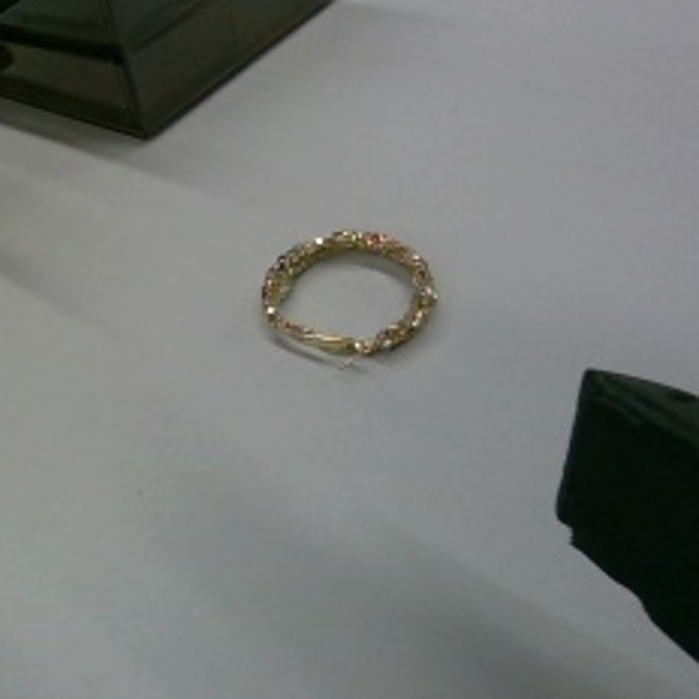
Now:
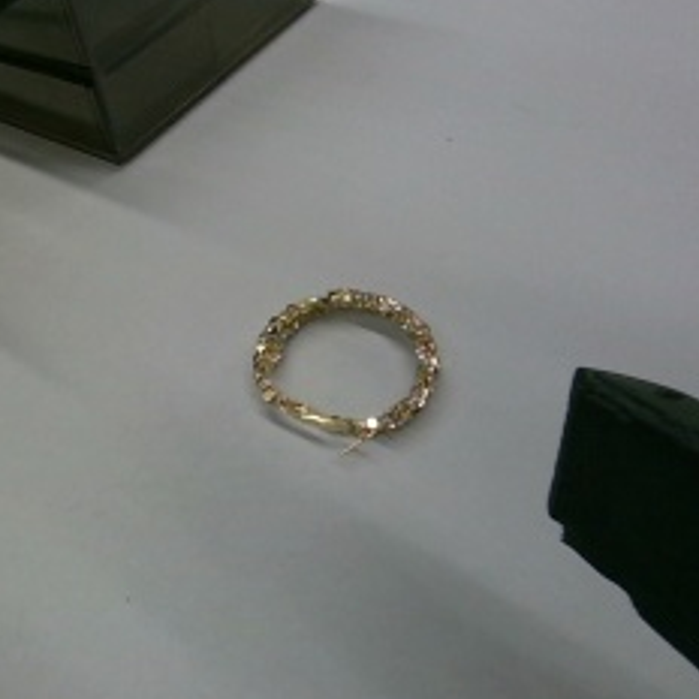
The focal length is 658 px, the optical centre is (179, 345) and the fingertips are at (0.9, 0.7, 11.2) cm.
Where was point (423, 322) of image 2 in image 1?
[420, 257]
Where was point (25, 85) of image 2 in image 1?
[60, 70]
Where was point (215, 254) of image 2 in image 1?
[230, 210]
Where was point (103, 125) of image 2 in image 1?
[131, 101]
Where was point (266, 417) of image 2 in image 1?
[272, 341]
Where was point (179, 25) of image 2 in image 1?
[202, 13]
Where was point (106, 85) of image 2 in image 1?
[134, 61]
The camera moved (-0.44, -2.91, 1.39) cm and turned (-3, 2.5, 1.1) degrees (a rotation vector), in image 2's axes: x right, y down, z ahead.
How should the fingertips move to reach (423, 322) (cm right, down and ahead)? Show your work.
Same point in image 1: (420, 257)
Lens distortion: small
With the camera's turn undone = (420, 257) rotated by (3, -2.5, -1.1) degrees = (388, 219)
Shift in y = 219 - 322 = -103 px
Pixels from centre = 219 - 345 = -126 px
Depth = (focal length · move down - pixels from centre · move ahead) / shift = (658 · (-2.91) - (-126) · 1.39) / (-103) = (-1914.78 - (-175.14)) / (-103) = -1739.64 / (-103) = 16.9 cm
Right of the camera = (x - centre x) · depth / focal length = (423 - 179) · 16.9 / 658 = 6.3 cm
Down from the camera = (y - centre y) · depth / focal length = (322 - 345) · 16.9 / 658 = -0.6 cm
Offset = (right, down, depth) - fingertips = (6.3, -0.6, 16.9) - (0.9, 0.7, 11.2) = (5.4, -1.3, 5.7) cm
Would closing now pinch that exact spot? no
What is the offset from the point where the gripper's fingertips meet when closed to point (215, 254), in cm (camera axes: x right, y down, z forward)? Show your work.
Same point in image 1: (230, 210)
Lens distortion: small
With the camera's turn undone = (230, 210) rotated by (3, -2.5, -1.1) degrees = (199, 173)
Shift in y = 173 - 254 = -81 px
Pixels from centre = 173 - 345 = -172 px
Depth = (focal length · move down - pixels from centre · move ahead) / shift = (658 · (-2.91) - (-172) · 1.39) / (-81) = (-1914.78 - (-239.08)) / (-81) = -1675.7 / (-81) = 20.7 cm
Right of the camera = (x - centre x) · depth / focal length = (215 - 179) · 20.7 / 658 = 1.1 cm
Down from the camera = (y - centre y) · depth / focal length = (254 - 345) · 20.7 / 658 = -2.9 cm
Offset = (right, down, depth) - fingertips = (1.1, -2.9, 20.7) - (0.9, 0.7, 11.2) = (0.2, -3.6, 9.5) cm
Would closing now pinch that exact spot? no
